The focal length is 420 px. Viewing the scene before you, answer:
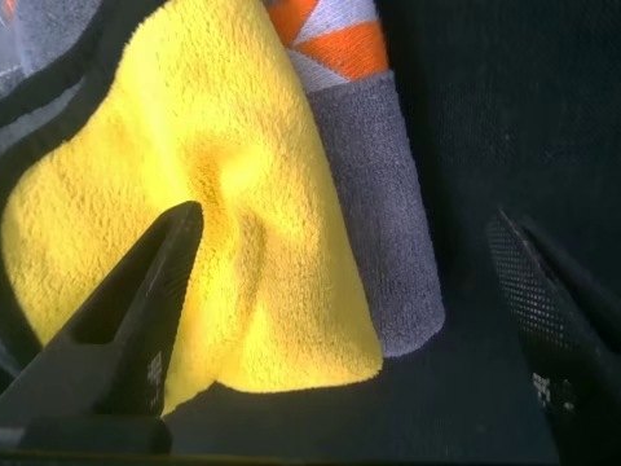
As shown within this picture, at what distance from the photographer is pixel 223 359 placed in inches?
6.04

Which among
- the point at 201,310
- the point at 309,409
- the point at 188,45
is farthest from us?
the point at 309,409

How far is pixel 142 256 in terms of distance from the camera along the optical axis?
0.321 ft

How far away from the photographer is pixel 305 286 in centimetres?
13.8

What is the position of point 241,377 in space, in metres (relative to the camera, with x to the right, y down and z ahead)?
(-0.026, 0.054, 0.155)

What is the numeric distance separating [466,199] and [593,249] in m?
0.057

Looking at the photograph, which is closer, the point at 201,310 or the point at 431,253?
the point at 201,310

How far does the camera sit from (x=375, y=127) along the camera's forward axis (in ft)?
0.506

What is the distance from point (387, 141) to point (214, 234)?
7.2 cm

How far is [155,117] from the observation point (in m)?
0.135

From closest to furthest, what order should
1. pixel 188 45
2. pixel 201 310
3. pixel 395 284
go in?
pixel 188 45
pixel 201 310
pixel 395 284

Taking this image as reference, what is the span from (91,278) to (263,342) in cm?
6.3

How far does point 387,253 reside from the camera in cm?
16.7

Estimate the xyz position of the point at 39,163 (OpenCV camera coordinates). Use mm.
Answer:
(-93, -24, 143)

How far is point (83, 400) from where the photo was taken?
6.5 cm

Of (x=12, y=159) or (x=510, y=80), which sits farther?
(x=510, y=80)

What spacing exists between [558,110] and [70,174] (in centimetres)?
18.4

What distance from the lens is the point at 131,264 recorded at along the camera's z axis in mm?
94

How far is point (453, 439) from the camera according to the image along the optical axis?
0.756 ft

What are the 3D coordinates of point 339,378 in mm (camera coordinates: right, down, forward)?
(10, 51, 147)

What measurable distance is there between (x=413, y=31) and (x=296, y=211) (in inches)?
3.69

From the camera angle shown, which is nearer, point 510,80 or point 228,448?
point 510,80

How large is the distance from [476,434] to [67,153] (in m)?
0.236
